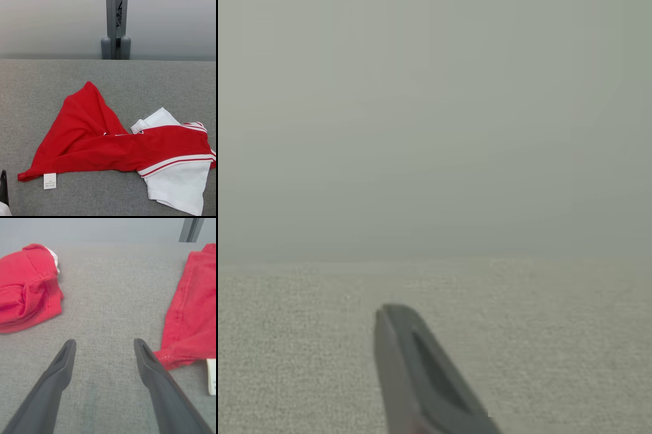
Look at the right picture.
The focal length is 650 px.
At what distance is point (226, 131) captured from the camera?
644mm

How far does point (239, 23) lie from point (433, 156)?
234 millimetres

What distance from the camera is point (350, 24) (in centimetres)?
61.0

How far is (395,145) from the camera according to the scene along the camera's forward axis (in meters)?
0.674

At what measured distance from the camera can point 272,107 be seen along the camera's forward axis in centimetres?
64.0

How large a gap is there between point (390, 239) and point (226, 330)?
384mm

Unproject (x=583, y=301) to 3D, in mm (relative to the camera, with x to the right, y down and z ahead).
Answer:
(80, 49, 419)

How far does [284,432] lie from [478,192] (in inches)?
17.98

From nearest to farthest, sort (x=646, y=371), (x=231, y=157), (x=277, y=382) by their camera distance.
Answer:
(x=277, y=382) → (x=646, y=371) → (x=231, y=157)

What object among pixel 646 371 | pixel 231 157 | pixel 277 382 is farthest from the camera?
pixel 231 157

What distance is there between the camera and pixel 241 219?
0.697 meters

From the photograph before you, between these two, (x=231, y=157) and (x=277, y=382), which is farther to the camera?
(x=231, y=157)

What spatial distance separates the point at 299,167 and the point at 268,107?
0.236 feet

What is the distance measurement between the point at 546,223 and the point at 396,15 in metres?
0.268

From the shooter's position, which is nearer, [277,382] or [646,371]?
[277,382]

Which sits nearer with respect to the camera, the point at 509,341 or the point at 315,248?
the point at 509,341

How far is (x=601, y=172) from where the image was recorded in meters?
0.711

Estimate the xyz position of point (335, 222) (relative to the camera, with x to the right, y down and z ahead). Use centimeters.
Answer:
(-10.7, 0.6, 71.1)

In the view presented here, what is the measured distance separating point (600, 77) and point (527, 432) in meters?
0.433

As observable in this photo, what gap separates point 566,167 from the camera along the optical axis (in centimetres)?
70.6

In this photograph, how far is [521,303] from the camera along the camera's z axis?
0.408m

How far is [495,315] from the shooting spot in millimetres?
393

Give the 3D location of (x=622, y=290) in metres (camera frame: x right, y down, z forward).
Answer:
(0.105, 0.044, 0.437)
